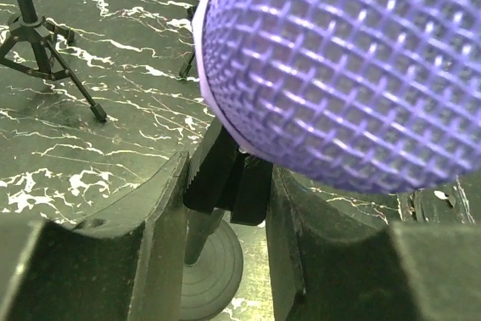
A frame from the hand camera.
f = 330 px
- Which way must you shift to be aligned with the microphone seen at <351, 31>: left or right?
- right
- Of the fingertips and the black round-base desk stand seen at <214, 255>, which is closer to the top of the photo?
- the fingertips
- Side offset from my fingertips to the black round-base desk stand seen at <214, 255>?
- left: 0.015 meters
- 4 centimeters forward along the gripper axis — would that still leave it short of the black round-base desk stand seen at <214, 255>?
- no
